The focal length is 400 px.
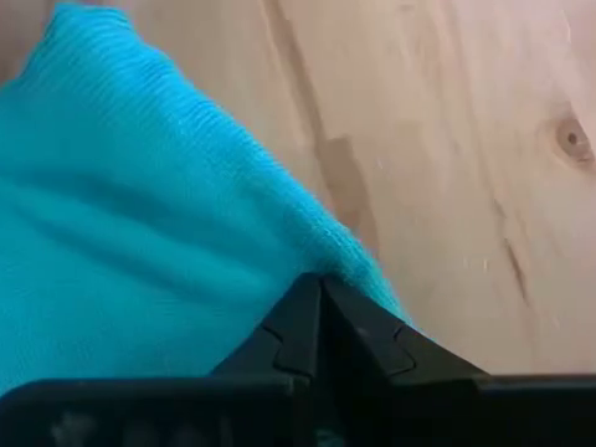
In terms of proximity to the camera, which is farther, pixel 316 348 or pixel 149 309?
pixel 149 309

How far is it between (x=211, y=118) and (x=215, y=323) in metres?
0.057

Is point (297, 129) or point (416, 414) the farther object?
point (297, 129)

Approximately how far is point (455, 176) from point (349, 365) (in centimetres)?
6.7

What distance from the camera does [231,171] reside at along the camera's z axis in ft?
0.362

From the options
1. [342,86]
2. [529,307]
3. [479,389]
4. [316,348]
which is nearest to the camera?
[479,389]

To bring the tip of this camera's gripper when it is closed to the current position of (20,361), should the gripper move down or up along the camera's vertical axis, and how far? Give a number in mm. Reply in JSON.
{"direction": "down", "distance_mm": 22}

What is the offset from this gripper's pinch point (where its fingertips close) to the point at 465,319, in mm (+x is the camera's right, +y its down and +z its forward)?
(36, 8, 0)

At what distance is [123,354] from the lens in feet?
0.369

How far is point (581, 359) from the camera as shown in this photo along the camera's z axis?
10.4 cm

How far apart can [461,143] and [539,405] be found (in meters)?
0.097

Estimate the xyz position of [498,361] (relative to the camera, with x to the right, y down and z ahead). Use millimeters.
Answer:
(52, 36, 106)

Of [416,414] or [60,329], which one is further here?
[60,329]

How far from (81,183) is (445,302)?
0.360 feet

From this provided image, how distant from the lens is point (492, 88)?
12.3 centimetres

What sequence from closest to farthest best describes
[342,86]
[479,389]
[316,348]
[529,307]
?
[479,389], [316,348], [529,307], [342,86]

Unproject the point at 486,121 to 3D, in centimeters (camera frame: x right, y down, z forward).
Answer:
(5.6, -3.1, 12.1)

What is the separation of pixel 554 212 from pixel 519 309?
0.095 ft

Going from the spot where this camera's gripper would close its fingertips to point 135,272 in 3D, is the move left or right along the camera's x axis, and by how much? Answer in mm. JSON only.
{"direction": "left", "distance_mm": 55}

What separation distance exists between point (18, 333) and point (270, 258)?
0.254ft

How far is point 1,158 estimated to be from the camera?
0.403 ft

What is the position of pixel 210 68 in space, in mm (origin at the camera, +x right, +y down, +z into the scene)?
(-30, -52, 135)

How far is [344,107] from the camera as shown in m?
0.127

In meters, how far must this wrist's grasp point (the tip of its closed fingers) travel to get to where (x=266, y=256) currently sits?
0.020

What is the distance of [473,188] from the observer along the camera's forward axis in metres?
0.117

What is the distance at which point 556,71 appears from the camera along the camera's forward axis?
12.2 centimetres

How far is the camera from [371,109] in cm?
12.6
